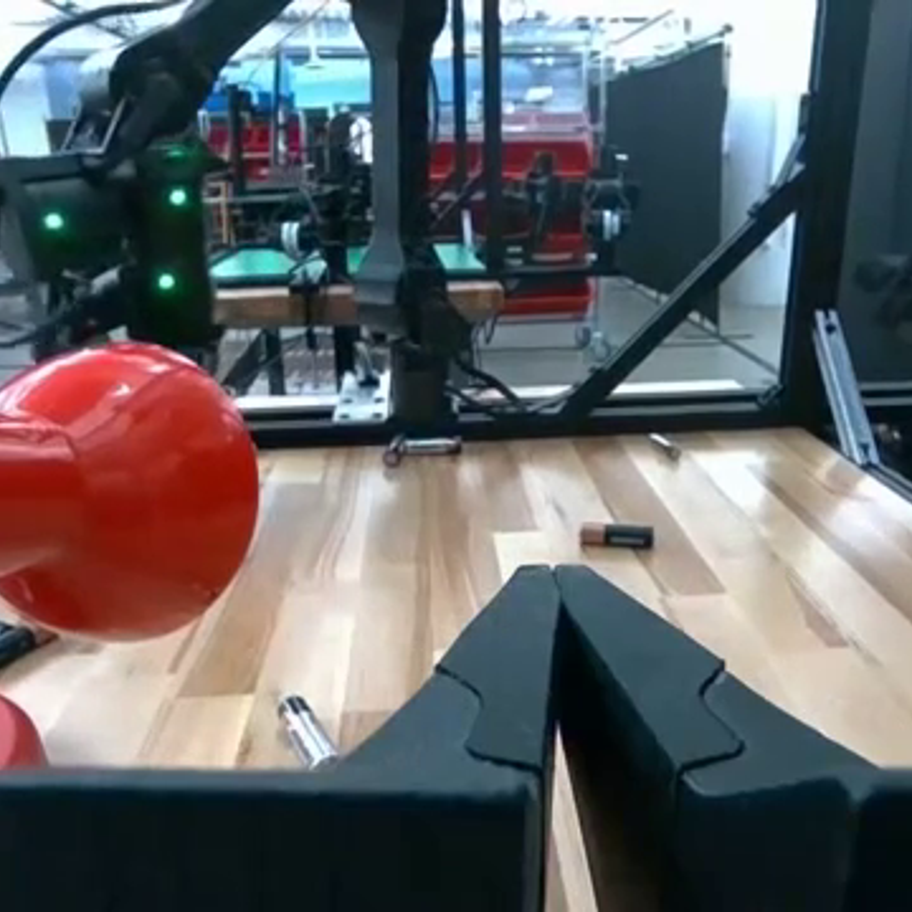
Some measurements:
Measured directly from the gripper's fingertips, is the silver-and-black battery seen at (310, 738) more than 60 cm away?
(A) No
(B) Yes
A

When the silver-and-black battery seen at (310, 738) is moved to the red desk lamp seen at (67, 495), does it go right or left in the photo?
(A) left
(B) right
A

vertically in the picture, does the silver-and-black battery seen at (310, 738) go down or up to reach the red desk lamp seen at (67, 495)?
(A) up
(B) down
A

